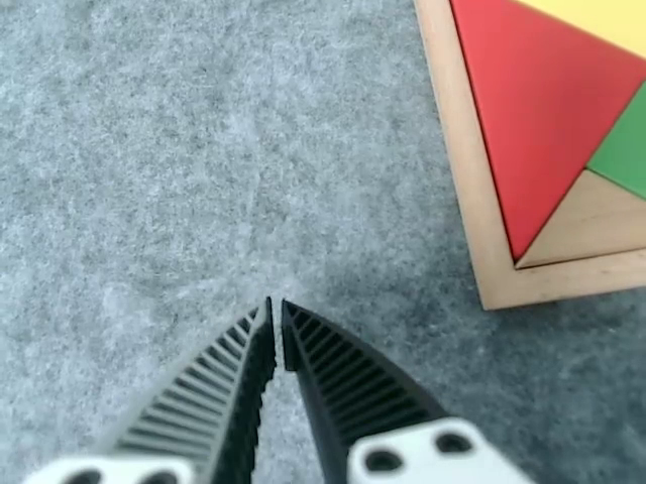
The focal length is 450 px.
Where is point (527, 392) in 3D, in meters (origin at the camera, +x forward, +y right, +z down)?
(0.125, 0.056, 0.040)

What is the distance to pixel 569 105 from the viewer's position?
12.7 cm

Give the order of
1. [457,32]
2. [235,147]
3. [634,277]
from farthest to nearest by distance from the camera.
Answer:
[235,147], [457,32], [634,277]

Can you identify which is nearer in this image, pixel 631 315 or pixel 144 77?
pixel 631 315

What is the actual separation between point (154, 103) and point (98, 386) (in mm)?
105

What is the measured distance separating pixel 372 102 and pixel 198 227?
74mm

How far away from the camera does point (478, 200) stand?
0.131m

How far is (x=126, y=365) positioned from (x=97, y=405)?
0.68 inches

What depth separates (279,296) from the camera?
0.148 meters

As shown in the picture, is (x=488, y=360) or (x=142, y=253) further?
(x=142, y=253)

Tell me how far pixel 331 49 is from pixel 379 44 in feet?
0.054

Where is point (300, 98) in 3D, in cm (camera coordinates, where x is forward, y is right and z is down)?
(15.9, -0.7, -5.1)

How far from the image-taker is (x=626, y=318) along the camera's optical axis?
0.122m

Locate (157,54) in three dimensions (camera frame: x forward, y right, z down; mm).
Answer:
(177, -63, -74)

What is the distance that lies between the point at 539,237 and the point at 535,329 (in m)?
0.026

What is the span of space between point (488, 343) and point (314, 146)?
8.3 centimetres

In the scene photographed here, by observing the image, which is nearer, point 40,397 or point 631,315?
point 631,315

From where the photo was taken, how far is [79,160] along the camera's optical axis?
0.179m

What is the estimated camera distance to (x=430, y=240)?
0.456ft

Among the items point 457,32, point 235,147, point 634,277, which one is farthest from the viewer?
point 235,147

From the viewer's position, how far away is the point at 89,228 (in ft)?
0.564

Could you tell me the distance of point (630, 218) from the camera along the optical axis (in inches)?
4.71

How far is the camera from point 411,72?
0.150 meters
